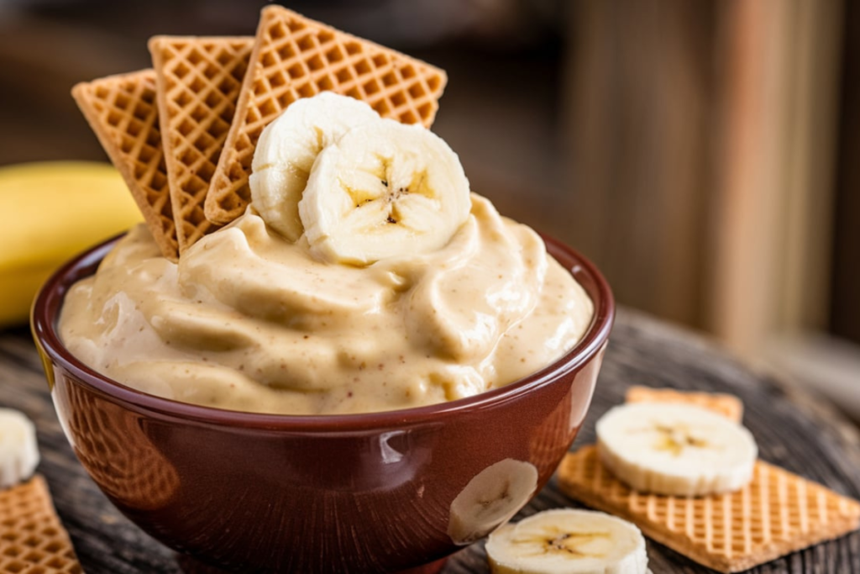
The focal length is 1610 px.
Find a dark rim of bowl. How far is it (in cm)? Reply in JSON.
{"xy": [323, 423], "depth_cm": 27.5}
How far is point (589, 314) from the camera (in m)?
0.32
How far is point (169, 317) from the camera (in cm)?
29.3
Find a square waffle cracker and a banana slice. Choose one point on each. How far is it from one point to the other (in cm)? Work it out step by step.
Square waffle cracker: pixel (307, 75), depth ≈ 33.9 cm
Banana slice: pixel (383, 195), depth ≈ 31.8 cm
Difference across the image ≈ 3.1 cm
Depth difference = 33.9 - 31.8 = 2.1 cm
Total distance = √(difference across the image² + depth difference²) = √(3.1² + 2.1²) = 3.7 cm
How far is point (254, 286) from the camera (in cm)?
29.4
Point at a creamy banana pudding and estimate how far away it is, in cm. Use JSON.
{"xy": [334, 281], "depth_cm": 30.0}
